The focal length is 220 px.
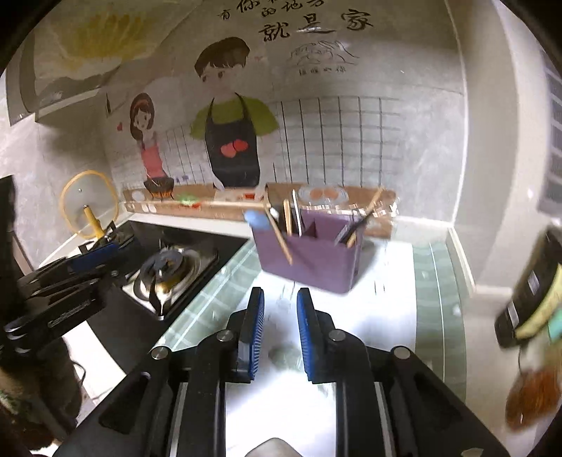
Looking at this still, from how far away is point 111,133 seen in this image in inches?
26.87

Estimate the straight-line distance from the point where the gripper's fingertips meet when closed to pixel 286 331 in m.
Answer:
0.210

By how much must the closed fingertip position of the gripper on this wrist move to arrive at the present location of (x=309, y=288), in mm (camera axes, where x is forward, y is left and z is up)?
(246, -52, -52)

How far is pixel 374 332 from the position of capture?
0.924ft

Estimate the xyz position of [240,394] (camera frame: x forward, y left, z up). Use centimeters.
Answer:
(22.8, 5.2, -20.6)

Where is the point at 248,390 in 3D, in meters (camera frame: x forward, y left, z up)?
(0.234, 0.042, -0.200)

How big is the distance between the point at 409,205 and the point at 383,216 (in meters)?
0.064

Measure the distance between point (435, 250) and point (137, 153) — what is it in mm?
1013

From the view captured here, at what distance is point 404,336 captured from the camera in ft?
0.856

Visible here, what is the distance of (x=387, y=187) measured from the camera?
1.335 ft

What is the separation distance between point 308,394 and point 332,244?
0.686ft

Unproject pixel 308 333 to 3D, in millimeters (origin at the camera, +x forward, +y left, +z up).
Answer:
(82, -12, -39)

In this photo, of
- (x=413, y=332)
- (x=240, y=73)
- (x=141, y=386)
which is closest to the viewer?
(x=141, y=386)

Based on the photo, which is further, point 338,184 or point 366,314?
point 338,184

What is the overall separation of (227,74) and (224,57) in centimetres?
5.1

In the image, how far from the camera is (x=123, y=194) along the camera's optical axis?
0.898 meters

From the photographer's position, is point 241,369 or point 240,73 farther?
point 240,73

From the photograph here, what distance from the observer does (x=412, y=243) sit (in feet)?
1.400

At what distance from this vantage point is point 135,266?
1.633ft

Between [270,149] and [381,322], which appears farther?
[270,149]

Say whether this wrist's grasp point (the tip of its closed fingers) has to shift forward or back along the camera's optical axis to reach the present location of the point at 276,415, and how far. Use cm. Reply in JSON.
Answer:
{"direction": "forward", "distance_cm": 7.1}

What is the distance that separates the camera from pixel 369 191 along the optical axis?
431 mm

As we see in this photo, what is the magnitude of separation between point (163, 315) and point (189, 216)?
43.1 cm

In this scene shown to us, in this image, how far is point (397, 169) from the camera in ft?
1.240

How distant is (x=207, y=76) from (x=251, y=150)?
242mm

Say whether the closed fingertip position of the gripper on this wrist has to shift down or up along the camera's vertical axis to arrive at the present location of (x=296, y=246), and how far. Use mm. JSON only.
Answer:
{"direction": "up", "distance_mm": 25}

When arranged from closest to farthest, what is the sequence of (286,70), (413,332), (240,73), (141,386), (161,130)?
(141,386), (413,332), (286,70), (240,73), (161,130)
